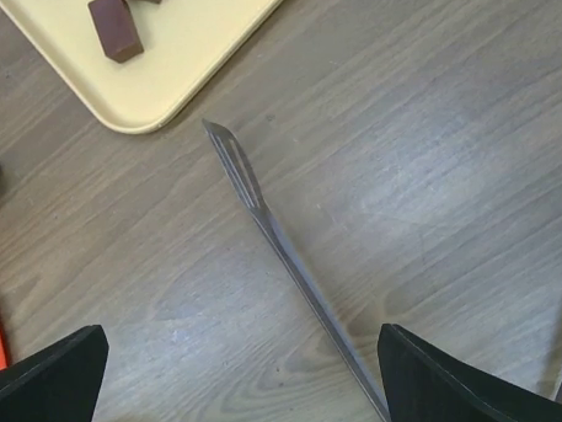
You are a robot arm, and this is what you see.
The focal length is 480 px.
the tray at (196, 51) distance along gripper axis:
0.20 meters
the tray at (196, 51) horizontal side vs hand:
Left
